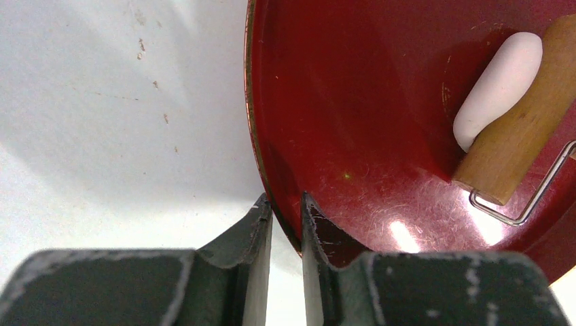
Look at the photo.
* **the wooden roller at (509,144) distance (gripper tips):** 4.8 inches
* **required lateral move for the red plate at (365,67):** right
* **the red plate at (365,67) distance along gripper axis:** 1.9 inches
